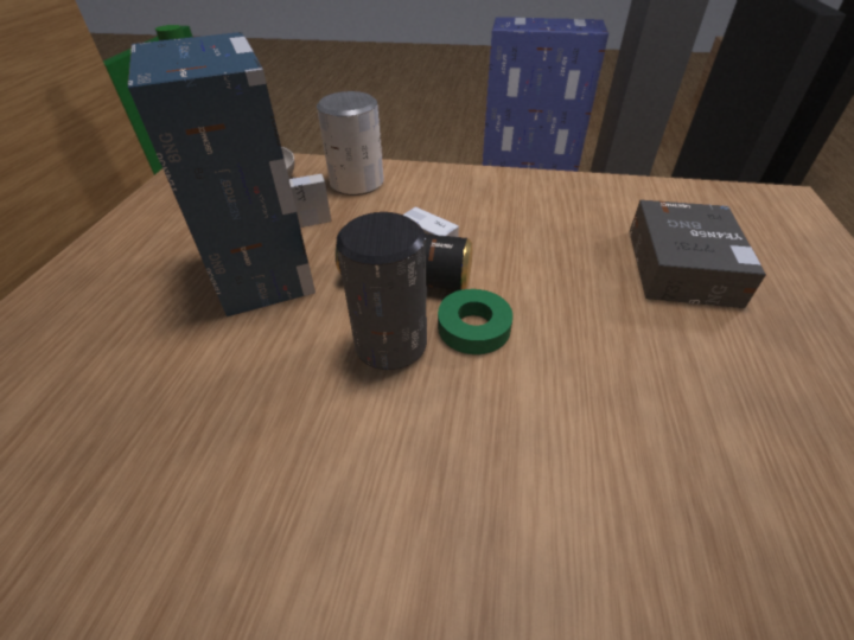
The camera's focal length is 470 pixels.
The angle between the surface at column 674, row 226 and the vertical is 90°.
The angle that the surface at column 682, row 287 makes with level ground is 90°.
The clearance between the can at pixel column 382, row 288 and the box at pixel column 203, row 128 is 8 cm.
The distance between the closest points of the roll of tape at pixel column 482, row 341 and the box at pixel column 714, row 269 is 14 cm.
